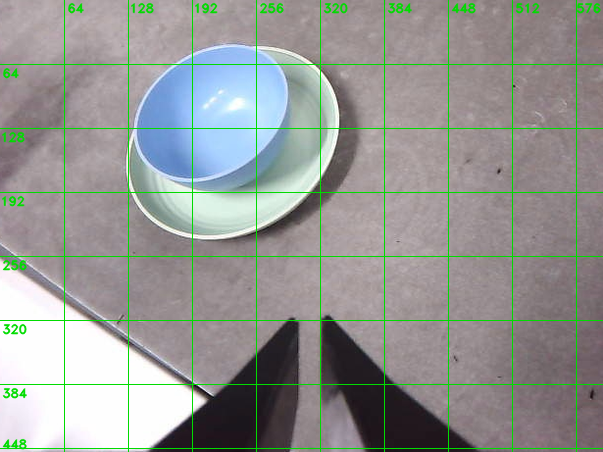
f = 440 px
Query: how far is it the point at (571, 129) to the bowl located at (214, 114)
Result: 30.3 centimetres
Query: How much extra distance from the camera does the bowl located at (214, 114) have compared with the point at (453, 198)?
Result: 7.5 centimetres
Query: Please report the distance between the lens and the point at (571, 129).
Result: 34.3 centimetres
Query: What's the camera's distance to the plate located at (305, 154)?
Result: 38.6 centimetres
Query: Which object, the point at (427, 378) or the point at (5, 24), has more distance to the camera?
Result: the point at (5, 24)
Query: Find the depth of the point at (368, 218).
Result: 35.3 centimetres
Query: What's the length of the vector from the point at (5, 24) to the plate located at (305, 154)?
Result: 50.8 centimetres
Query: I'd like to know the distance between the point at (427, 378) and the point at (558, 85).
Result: 26.0 centimetres
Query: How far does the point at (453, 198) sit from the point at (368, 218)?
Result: 6.7 centimetres
